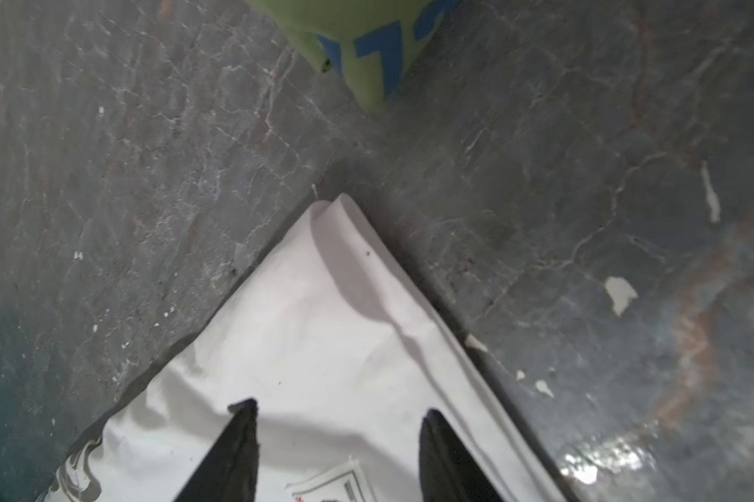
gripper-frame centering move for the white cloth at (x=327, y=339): left 1.0 cm, down 2.6 cm
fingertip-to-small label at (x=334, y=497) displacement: left 0.6 cm, down 8.9 cm, forward 3.2 cm
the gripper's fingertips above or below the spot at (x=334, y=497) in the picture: above
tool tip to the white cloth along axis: 5.4 cm
